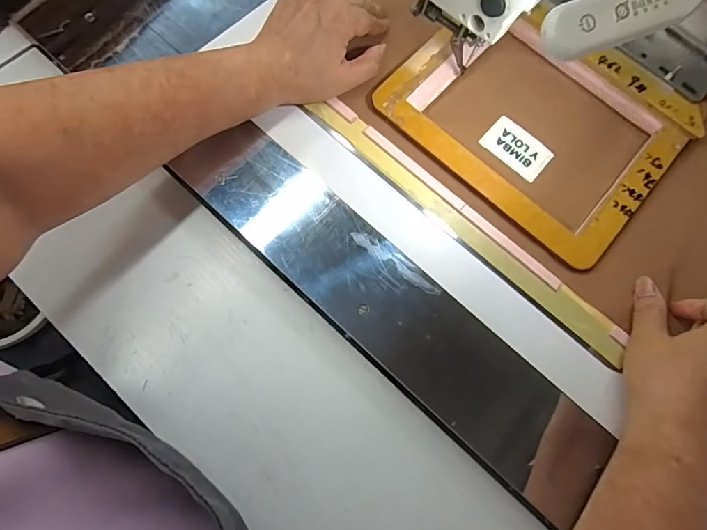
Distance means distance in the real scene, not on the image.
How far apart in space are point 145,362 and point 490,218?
11.97 inches

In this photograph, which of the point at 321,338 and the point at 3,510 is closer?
the point at 3,510

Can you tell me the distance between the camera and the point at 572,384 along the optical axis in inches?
13.63

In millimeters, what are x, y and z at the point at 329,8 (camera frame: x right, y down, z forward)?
(-20, -205, 348)

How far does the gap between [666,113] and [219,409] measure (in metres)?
0.466

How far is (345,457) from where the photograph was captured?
12.87 inches

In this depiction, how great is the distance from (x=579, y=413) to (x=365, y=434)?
18.3cm

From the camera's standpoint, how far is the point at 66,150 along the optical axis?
0.257 metres

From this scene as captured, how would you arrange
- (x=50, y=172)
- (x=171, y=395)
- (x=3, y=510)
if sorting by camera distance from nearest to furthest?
(x=3, y=510)
(x=50, y=172)
(x=171, y=395)

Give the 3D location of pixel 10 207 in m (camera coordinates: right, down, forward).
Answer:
(-0.205, -0.034, 0.248)

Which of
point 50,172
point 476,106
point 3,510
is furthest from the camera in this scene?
point 476,106

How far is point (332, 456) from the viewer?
12.82 inches

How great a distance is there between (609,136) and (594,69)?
0.221ft

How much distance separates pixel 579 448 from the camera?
0.354m

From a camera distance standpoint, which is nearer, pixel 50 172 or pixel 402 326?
pixel 50 172

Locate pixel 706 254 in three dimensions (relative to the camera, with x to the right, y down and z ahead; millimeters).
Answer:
(306, -9, 398)

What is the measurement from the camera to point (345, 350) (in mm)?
351

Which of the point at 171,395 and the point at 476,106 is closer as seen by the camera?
the point at 171,395

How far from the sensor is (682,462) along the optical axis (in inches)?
10.69

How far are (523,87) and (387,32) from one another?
0.140 meters

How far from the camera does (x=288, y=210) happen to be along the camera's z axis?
0.361 m

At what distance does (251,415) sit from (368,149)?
0.798ft

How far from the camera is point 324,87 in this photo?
0.376 metres
